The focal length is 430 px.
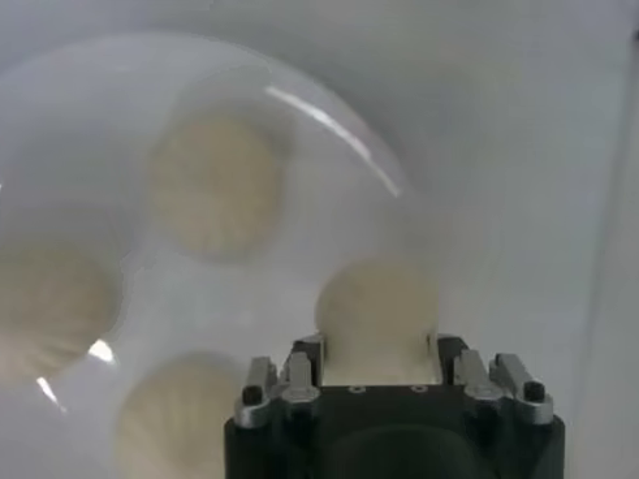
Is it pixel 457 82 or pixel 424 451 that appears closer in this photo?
pixel 424 451

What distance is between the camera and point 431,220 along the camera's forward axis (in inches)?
11.41

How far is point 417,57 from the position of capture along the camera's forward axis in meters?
0.28

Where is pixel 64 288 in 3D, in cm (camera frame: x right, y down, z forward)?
(-14.7, 2.9, 26.1)

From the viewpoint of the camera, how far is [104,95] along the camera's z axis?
10.39 inches

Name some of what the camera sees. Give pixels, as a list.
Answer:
- held baozi [378, 311]

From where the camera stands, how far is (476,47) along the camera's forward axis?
291 mm

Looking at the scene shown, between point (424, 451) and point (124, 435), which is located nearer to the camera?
point (424, 451)

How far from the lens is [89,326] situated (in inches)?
10.43

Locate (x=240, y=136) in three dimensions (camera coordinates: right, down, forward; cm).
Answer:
(-4.7, -6.3, 26.7)

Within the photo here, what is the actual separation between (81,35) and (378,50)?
6.68 inches

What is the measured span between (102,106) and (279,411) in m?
0.21

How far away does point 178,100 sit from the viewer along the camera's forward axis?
0.26m

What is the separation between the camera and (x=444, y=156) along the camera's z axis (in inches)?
11.41

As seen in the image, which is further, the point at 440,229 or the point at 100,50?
the point at 440,229

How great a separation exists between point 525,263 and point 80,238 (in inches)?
11.88

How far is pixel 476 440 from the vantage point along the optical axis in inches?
5.23

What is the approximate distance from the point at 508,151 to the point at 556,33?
9.6cm
